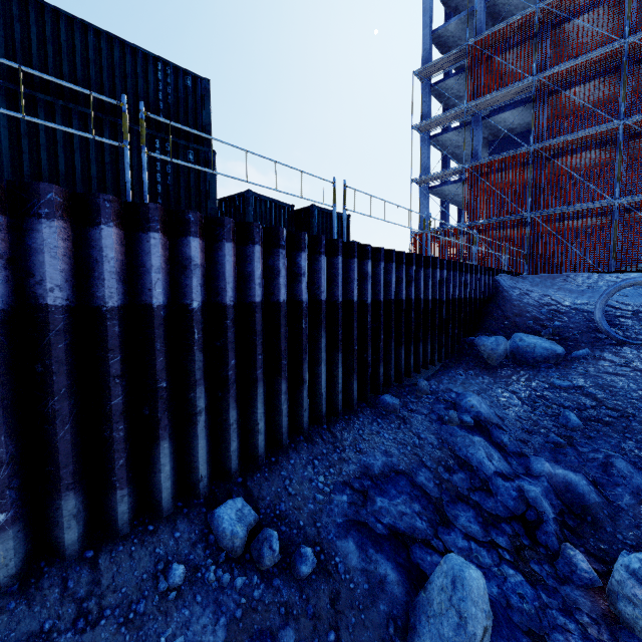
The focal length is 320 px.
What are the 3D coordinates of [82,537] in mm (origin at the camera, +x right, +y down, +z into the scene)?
(-2683, 2435, 3615)

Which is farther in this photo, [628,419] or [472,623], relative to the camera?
[628,419]

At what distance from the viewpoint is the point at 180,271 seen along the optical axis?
169 inches

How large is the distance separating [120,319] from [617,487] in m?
8.75

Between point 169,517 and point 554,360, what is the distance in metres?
11.1

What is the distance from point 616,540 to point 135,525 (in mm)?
7316

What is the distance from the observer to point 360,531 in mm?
4680

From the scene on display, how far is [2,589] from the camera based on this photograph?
3123 mm

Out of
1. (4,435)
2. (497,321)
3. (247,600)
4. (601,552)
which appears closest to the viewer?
(4,435)

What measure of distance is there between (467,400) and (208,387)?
238 inches

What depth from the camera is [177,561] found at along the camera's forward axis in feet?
12.7

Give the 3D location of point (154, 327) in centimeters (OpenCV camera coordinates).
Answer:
(-207, 8, 400)

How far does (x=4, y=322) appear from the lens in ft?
10.1

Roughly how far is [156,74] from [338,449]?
10381 millimetres

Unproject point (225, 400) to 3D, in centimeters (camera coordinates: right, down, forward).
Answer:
(-143, 119, 480)

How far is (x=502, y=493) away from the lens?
5836 mm

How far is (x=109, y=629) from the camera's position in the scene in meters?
3.21

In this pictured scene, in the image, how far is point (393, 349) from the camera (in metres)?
8.07

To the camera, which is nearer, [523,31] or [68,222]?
[68,222]

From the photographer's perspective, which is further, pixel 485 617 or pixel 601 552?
pixel 601 552

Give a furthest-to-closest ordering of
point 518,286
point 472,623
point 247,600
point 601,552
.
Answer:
point 518,286
point 601,552
point 247,600
point 472,623

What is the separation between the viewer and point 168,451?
4.20 m

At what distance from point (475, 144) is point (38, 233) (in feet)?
90.1
